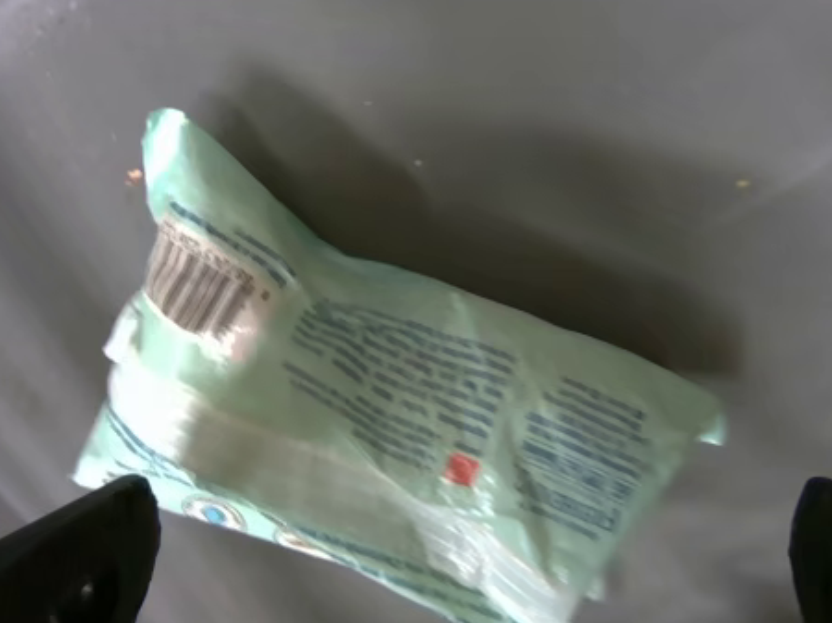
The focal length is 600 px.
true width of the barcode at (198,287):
1.9 centimeters
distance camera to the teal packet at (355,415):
11.3 centimeters
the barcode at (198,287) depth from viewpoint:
11.0 centimeters
